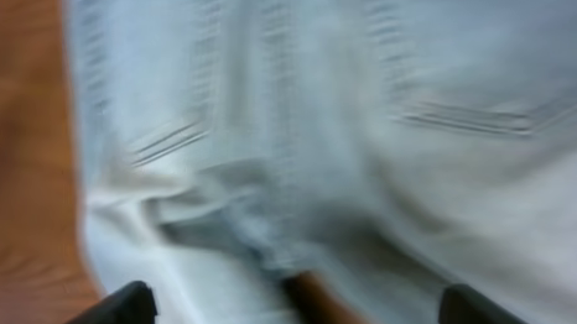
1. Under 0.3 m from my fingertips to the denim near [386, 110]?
Yep
